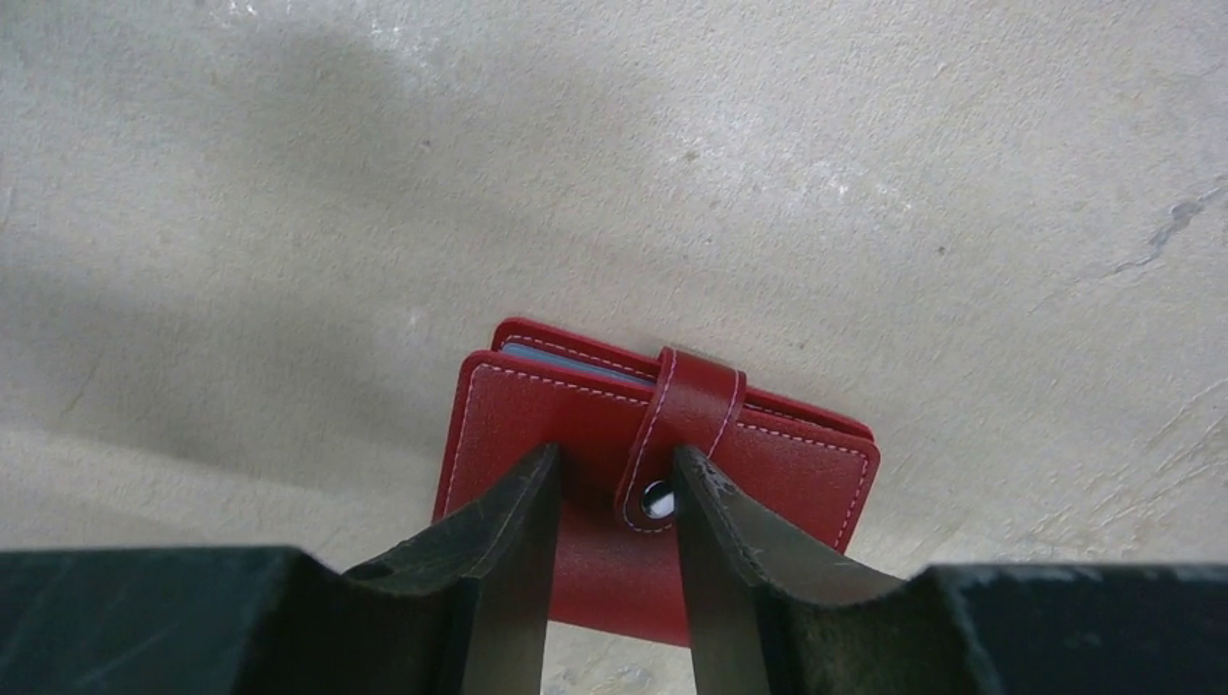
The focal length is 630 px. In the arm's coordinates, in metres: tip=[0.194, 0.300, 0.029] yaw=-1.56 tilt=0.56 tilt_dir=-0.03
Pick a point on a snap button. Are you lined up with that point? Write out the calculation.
Snap button: at (656, 501)
Spot straight below the gripper: (617, 459)
Gap right in the image ~ 0.010 m
Gap up in the image ~ -0.010 m
Image right, in the arm's axes = (cos(yaw), sin(yaw)) = (cos(-1.56), sin(-1.56)) = (0.011, -1.000)
Image up, in the arm's axes = (-sin(yaw), cos(yaw)) = (1.000, 0.011)
Move = gap right * image right + gap up * image up = 0.010 * (0.011, -1.000) + (-0.010) * (1.000, 0.011) = (-0.010, -0.010) m
New position = tip + move = (0.194, 0.300) + (-0.010, -0.010) = (0.184, 0.290) m
Length of the move = sqrt((-0.010)**2 + (-0.010)**2) = 0.014 m
Lined up (within 0.02 m)? 0.014 < 0.02, so yes
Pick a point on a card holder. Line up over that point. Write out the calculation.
Card holder: at (536, 420)
Spot straight below the gripper: (617, 459)
Gap right in the image ~ -0.019 m
Gap up in the image ~ 0.010 m
Image right, in the arm's axes = (cos(yaw), sin(yaw)) = (cos(-1.56), sin(-1.56)) = (0.011, -1.000)
Image up, in the arm's axes = (-sin(yaw), cos(yaw)) = (1.000, 0.011)
Move = gap right * image right + gap up * image up = -0.019 * (0.011, -1.000) + 0.010 * (1.000, 0.011) = (0.010, 0.019) m
New position = tip + move = (0.194, 0.300) + (0.010, 0.019) = (0.204, 0.319) m
Length of the move = sqrt(0.010**2 + 0.019**2) = 0.021 m
Lined up before moving (within 0.02 m)? 0.021 >= 0.02, so no
